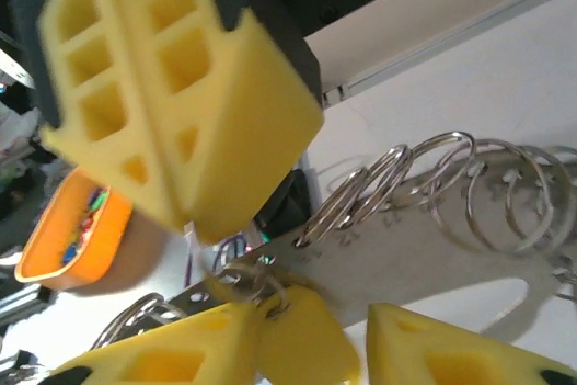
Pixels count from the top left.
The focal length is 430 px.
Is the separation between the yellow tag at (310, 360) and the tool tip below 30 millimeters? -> yes
